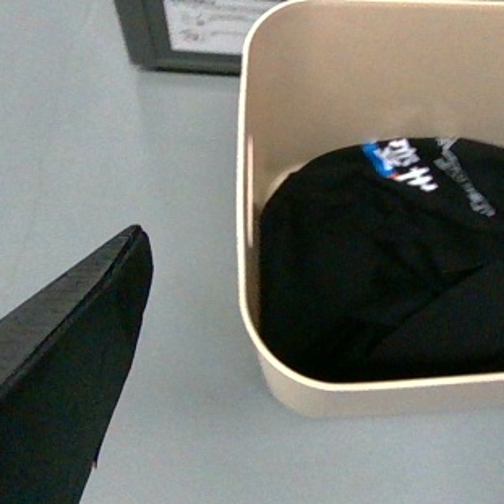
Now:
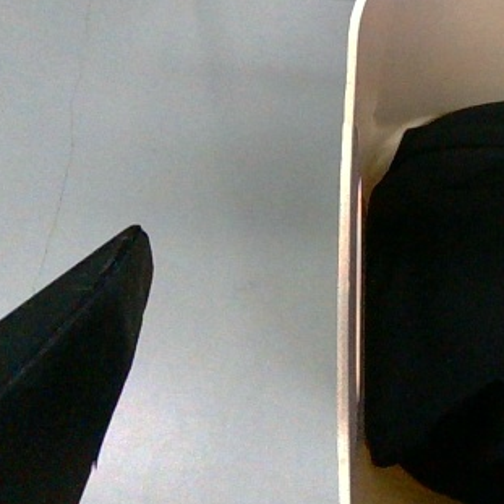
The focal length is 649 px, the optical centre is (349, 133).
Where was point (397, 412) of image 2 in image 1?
[280, 333]
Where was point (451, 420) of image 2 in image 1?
[318, 342]
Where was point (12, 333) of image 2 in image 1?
on the gripper
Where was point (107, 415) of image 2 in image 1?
on the gripper
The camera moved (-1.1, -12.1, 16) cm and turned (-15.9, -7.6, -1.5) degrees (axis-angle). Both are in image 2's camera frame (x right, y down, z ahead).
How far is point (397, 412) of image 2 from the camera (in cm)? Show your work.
In image 1: (280, 333)
Lens distortion: small
Corrected for the turn = (280, 333) rotated by (15.9, 7.6, 1.5) degrees = (365, 145)
Shift in y = 145 − 412 = -267 px
Pixels from centre = 145 − 133 = 12 px
Depth = (focal length × move down − pixels from centre × move ahead) / shift = (649 × (-12.1) − 12 × 16) / (-267) = (-7852.9 − 192) / (-267) = -8044.9 / (-267) = 30.1 cm
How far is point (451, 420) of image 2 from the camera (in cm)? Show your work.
In image 1: (318, 342)
Lens distortion: small
Corrected for the turn = (318, 342) rotated by (15.9, 7.6, 1.5) degrees = (401, 155)
Shift in y = 155 − 420 = -265 px
Pixels from centre = 155 − 133 = 22 px
Depth = (focal length × move down − pixels from centre × move ahead) / shift = (649 × (-12.1) − 22 × 16) / (-265) = (-7852.9 − 352) / (-265) = -8204.9 / (-265) = 31.0 cm
